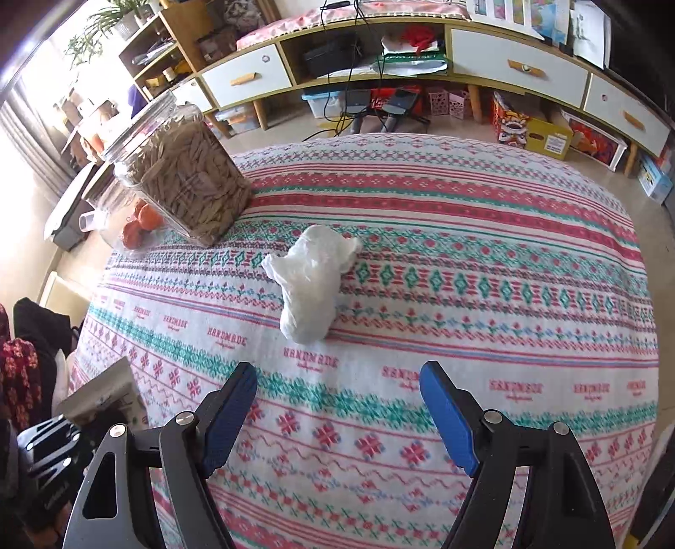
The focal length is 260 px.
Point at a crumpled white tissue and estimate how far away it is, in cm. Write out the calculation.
Location: (312, 279)
Endpoints: (262, 266), (338, 294)
Span in pixels = √((338 − 262)² + (294 − 266)²) = 81 px
Actual span ≈ 5.3 cm
Depth = focal length × actual span / span in pixels = 260 × 5.3 / 81 = 17.0 cm
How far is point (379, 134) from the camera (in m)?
0.253
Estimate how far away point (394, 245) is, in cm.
19.2
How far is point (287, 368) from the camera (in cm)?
17.4
